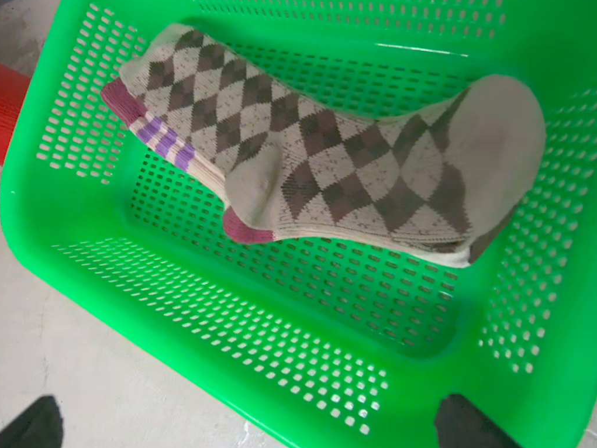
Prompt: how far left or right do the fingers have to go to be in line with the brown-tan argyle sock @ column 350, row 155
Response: right: 2.4 in

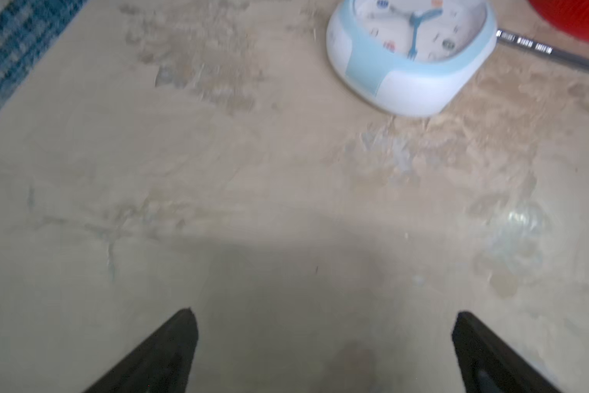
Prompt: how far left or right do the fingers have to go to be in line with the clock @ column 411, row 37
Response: right: 1.8 in

